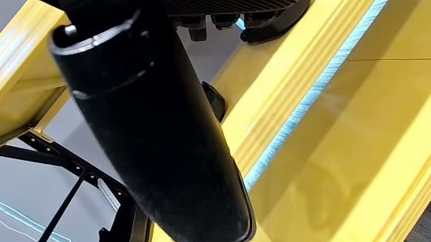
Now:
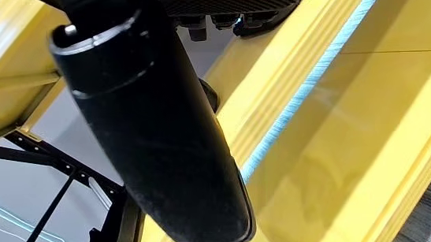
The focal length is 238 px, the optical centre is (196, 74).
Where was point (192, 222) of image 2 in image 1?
on the gripper
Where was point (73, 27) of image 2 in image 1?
on the gripper
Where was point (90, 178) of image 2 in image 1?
[99, 179]
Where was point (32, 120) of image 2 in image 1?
[45, 121]
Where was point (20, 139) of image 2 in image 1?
[32, 139]
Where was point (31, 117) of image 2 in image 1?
[43, 119]
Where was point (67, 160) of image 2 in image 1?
[77, 161]
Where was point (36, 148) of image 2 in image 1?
[48, 149]
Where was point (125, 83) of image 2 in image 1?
on the gripper
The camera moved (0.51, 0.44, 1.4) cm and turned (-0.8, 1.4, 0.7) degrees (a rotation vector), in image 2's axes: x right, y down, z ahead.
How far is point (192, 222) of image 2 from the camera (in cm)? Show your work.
In image 1: it moves with the camera, so can't triangulate
Depth ~ 8.6 cm
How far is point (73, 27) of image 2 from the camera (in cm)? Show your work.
In image 1: it moves with the camera, so can't triangulate
Depth ~ 6.5 cm
